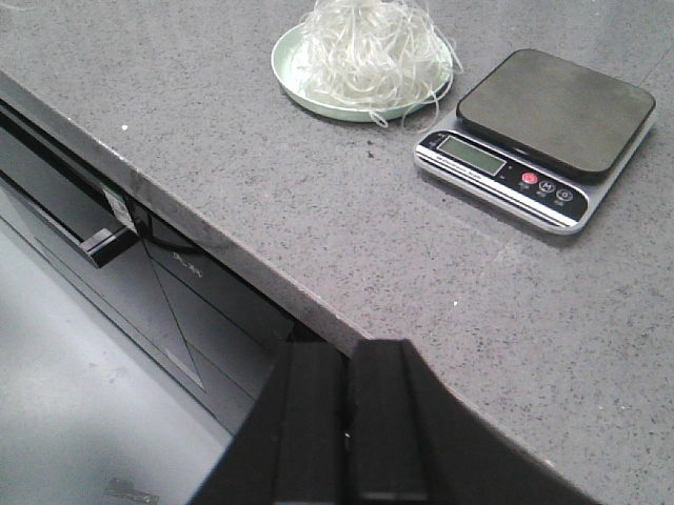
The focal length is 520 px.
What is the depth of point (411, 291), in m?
0.369
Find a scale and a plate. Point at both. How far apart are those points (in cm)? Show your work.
Scale: pixel (543, 136), depth ~ 42.7 cm
Plate: pixel (286, 53), depth ~ 55.0 cm
Gap in the image plane ~ 24.8 cm
Depth gap = 55.0 - 42.7 = 12.3 cm
Straight-line distance = sqrt(gap in the image plane**2 + depth gap**2) = sqrt(24.8**2 + 12.3**2) = 27.7 cm
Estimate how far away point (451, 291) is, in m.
0.370
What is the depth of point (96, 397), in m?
1.172
